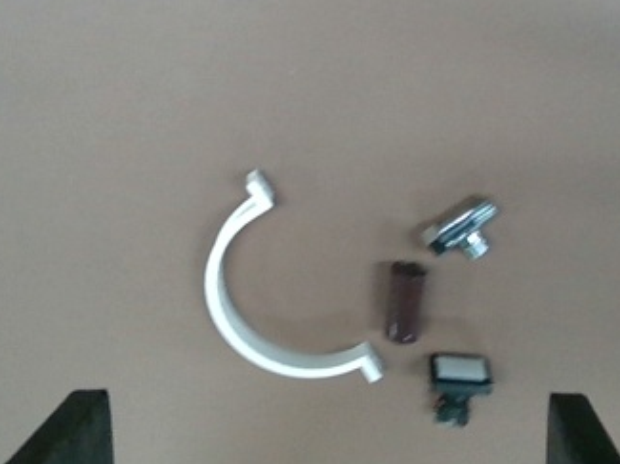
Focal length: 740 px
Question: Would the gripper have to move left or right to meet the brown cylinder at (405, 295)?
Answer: right

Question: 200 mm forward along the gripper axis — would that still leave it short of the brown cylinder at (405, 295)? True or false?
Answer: true

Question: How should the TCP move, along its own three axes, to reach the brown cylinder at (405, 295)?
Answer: right 33 mm; down 86 mm; forward 419 mm

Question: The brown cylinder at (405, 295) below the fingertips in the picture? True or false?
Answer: false

